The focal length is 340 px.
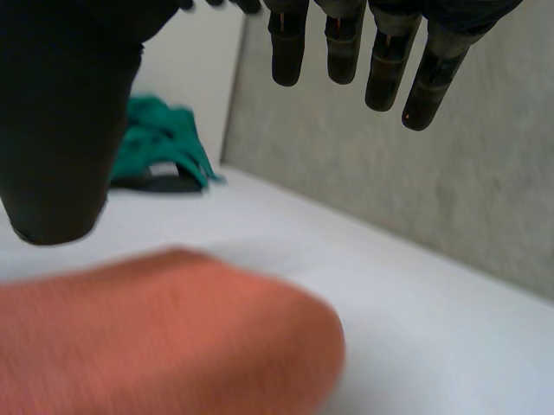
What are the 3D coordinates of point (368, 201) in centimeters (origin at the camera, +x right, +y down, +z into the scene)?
(19.5, -0.8, 70.7)

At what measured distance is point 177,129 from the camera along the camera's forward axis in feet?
2.111

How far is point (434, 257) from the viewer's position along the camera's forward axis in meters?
0.606

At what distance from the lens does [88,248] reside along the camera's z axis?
1.211 ft

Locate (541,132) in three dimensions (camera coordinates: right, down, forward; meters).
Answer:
(0.406, -0.110, 0.513)

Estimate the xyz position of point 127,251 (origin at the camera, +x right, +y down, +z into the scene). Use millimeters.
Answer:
(-165, 52, 383)

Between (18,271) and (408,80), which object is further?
(408,80)

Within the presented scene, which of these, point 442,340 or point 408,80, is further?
point 408,80

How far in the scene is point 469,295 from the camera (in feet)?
1.551

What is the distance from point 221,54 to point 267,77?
0.132 meters

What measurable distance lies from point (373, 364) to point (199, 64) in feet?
2.543

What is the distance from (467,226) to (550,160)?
6.07 inches

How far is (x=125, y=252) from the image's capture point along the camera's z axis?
379 mm

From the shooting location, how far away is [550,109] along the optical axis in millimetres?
503

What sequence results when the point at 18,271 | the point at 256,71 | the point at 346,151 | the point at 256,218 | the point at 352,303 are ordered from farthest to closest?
the point at 256,71 > the point at 346,151 > the point at 256,218 > the point at 352,303 > the point at 18,271

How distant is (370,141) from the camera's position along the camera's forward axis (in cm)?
69.2

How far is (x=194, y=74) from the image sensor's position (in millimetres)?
834

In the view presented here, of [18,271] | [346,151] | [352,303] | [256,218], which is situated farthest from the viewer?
[346,151]

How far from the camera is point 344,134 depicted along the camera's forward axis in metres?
0.731

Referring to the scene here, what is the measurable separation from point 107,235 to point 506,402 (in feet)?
1.409

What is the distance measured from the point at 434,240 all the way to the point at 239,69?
0.651m

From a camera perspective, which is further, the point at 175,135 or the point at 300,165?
the point at 300,165

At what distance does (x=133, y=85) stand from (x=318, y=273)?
1.958ft
